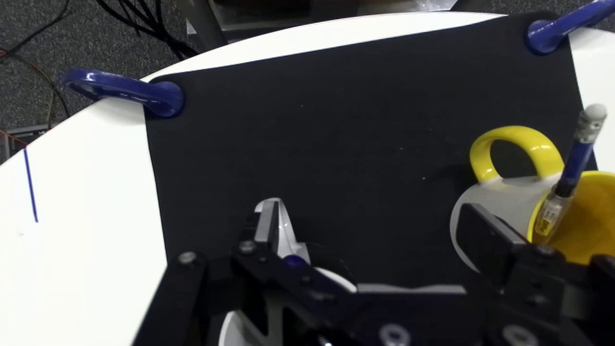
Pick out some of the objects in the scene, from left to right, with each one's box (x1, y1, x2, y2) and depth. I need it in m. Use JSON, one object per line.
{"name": "blue clamp", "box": [64, 69, 184, 118], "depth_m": 0.269}
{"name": "black mat", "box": [147, 13, 582, 286], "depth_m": 0.280}
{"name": "white and yellow mug", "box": [450, 126, 615, 270], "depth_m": 0.227}
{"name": "blue clamp", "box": [526, 0, 615, 54], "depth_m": 0.277}
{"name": "blue pen", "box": [533, 104, 607, 243], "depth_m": 0.132}

